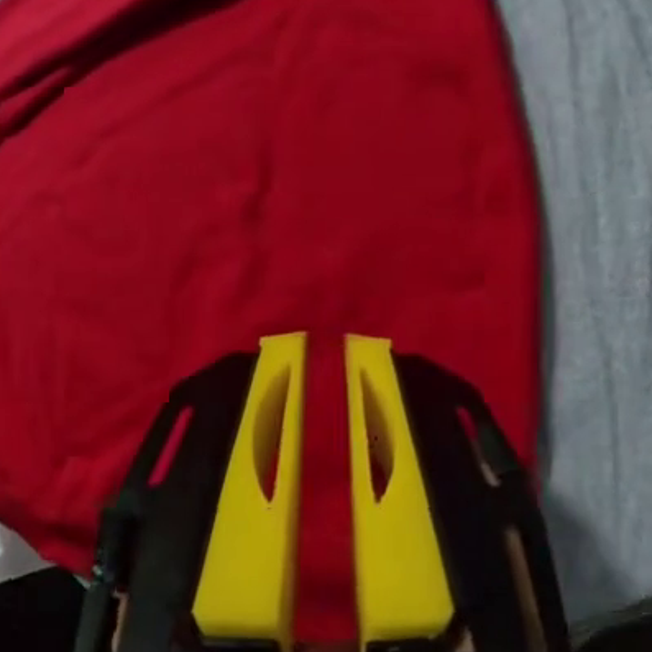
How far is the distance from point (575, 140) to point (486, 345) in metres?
0.092

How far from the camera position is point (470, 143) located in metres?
0.170

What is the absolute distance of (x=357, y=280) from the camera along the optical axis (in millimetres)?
187

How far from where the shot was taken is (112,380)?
246mm

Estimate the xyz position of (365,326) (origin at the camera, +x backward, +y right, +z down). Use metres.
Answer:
(-0.183, 0.016, 0.000)

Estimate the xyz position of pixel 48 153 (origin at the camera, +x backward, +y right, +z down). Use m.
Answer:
(-0.305, -0.214, -0.136)

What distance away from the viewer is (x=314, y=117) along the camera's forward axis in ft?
0.667

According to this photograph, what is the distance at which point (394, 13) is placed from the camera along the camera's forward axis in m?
0.190

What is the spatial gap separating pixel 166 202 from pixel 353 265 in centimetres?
12.0

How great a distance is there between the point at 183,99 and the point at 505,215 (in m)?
0.193

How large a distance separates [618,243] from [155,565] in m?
0.178

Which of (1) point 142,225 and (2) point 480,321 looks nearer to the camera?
(2) point 480,321

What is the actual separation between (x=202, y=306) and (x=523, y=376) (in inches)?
5.92

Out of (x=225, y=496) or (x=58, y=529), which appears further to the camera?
(x=58, y=529)

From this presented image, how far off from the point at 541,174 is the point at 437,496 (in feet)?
0.472

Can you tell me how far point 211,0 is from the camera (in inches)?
9.60

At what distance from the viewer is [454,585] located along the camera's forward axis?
0.199 ft

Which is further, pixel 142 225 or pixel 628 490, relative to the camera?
pixel 142 225

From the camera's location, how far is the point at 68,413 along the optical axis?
0.263 meters

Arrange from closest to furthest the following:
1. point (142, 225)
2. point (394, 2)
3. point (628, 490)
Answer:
point (628, 490)
point (394, 2)
point (142, 225)

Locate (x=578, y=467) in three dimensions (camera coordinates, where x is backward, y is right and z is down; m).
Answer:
(-0.150, 0.095, 0.051)

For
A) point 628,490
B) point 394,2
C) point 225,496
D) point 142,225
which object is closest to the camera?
point 225,496

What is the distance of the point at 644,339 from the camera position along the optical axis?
0.474 ft
